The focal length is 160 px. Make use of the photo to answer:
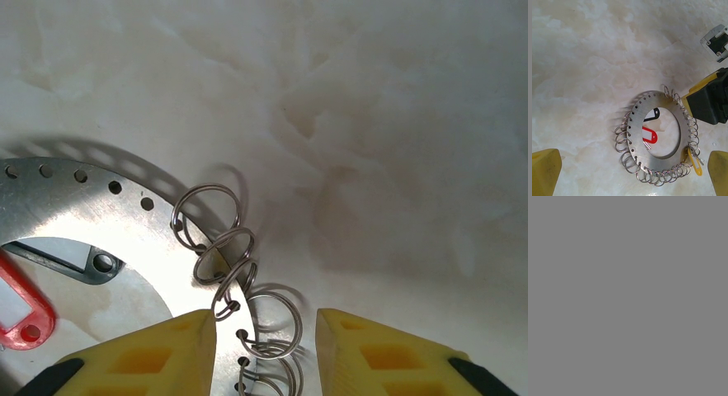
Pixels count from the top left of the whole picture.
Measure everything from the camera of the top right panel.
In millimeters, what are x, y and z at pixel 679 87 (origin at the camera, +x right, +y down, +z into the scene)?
(99, -21, 322)

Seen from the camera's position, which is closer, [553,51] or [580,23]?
[553,51]

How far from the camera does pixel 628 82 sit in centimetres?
26.8

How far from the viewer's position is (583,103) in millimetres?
227

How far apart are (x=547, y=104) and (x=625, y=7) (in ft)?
0.740

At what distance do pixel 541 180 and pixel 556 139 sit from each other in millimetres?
134

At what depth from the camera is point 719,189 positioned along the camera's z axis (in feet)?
0.272

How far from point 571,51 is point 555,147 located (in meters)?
0.134

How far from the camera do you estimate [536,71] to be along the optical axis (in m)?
0.208

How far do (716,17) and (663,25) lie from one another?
224 mm

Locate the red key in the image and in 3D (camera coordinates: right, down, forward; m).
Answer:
(649,135), at (0.032, 0.061, 0.264)

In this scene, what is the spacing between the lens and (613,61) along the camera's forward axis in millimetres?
264

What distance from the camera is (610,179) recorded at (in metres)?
0.221

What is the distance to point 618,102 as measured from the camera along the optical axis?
25.2 cm

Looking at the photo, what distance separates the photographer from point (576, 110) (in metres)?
0.220

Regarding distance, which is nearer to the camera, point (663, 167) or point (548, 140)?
point (548, 140)

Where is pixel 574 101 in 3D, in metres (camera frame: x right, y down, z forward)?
(-0.075, 0.005, 0.222)

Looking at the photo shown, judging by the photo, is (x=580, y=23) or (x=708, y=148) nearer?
(x=580, y=23)
